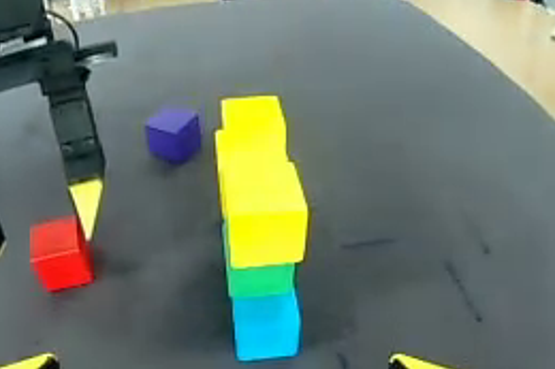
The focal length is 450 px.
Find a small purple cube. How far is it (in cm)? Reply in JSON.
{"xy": [173, 137], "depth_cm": 32.7}
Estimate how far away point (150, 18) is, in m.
0.62
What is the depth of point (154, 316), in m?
0.24
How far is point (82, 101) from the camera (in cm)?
21.4
